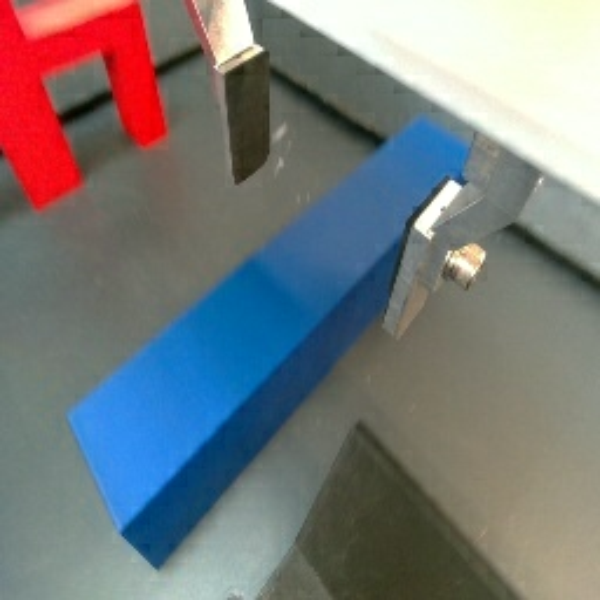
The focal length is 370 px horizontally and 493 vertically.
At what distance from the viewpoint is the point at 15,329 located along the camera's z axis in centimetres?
17.8

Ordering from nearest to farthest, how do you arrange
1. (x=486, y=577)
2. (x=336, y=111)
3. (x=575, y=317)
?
(x=486, y=577) < (x=575, y=317) < (x=336, y=111)

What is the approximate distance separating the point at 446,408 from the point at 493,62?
4.73 inches

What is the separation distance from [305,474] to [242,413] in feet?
0.126

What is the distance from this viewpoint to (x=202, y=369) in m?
0.125

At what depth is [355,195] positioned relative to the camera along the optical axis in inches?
6.69

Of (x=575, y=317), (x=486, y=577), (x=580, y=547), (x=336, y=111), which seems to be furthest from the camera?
(x=336, y=111)

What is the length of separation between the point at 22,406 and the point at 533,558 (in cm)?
20.8

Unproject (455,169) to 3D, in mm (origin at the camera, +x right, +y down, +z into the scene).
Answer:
(80, -49, 180)

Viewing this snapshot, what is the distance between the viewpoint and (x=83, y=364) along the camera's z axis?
0.168 meters

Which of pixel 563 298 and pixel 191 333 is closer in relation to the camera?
pixel 191 333

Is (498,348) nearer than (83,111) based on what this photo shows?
Yes

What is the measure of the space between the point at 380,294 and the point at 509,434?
6.9cm

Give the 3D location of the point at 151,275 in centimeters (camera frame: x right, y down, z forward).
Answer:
(-7.6, -1.1, 19.5)

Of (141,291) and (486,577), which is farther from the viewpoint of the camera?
(141,291)

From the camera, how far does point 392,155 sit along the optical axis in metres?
0.186

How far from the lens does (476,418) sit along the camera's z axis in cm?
15.5

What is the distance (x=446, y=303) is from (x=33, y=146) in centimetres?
23.5

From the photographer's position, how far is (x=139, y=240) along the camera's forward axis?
0.208m

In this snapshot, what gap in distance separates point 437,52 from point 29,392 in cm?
18.4

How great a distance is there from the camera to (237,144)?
5.80 inches

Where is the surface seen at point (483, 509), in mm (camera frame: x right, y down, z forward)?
(72, 58, 137)

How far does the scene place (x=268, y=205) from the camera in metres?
0.223
